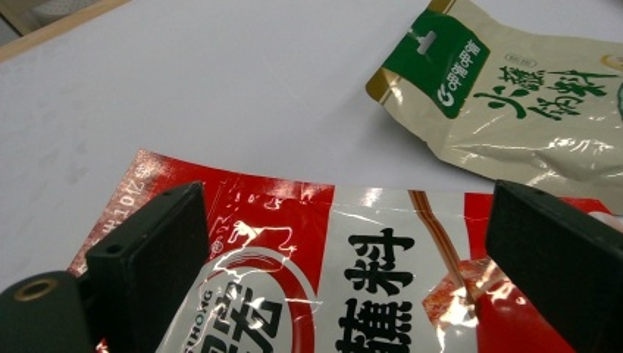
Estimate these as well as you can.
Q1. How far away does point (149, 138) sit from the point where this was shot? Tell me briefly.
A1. About 20 cm from the camera.

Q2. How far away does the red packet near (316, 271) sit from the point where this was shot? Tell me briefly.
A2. About 13 cm from the camera.

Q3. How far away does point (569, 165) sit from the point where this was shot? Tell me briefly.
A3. About 14 cm from the camera.

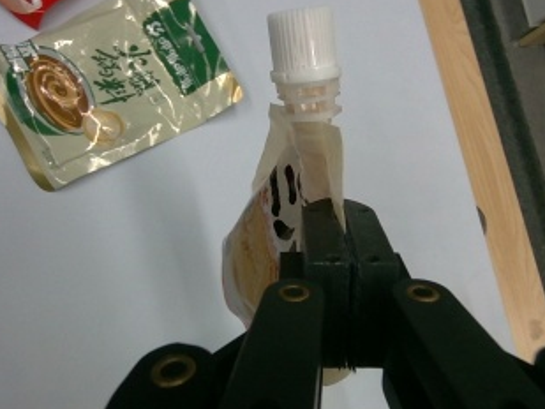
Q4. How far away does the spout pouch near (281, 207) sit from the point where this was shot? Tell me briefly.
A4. About 13 cm from the camera.

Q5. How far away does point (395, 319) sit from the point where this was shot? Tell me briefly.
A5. About 7 cm from the camera.

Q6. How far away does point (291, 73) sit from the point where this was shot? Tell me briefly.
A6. About 9 cm from the camera.

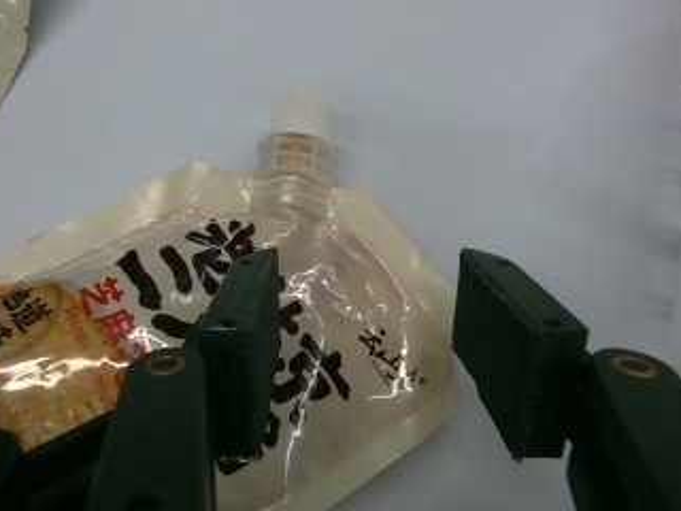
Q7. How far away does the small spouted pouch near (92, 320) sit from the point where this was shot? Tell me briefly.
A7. About 10 cm from the camera.

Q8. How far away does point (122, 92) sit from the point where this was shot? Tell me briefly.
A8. About 15 cm from the camera.

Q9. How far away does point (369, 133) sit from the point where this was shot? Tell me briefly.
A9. About 15 cm from the camera.

